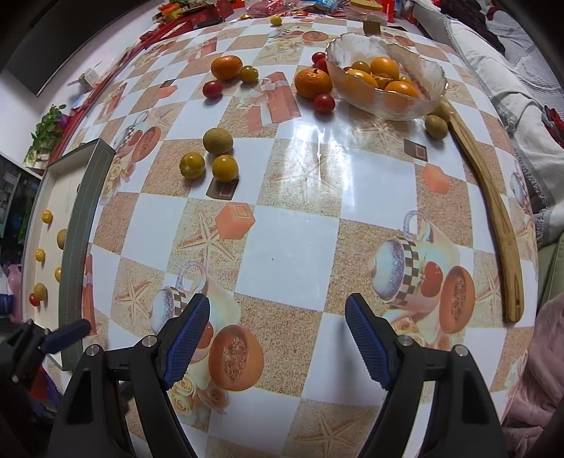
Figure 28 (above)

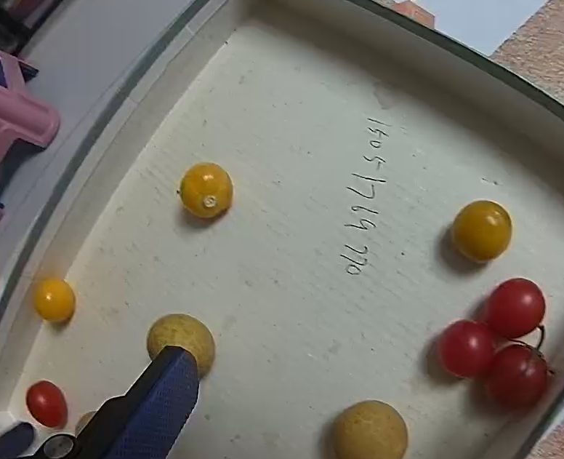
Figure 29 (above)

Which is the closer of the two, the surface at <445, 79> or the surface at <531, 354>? The surface at <531, 354>.
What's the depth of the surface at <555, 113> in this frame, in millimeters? About 129 mm.
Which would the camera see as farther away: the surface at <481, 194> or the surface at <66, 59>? The surface at <66, 59>.
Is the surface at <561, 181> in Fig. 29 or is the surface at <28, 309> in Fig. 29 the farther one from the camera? The surface at <28, 309> in Fig. 29.
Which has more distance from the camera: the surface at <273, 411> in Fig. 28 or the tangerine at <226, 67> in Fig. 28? The tangerine at <226, 67> in Fig. 28.
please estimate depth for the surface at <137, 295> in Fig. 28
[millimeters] About 161 mm.
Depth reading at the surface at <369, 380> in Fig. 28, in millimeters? About 120 mm.
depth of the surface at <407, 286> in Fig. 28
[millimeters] About 132 mm.
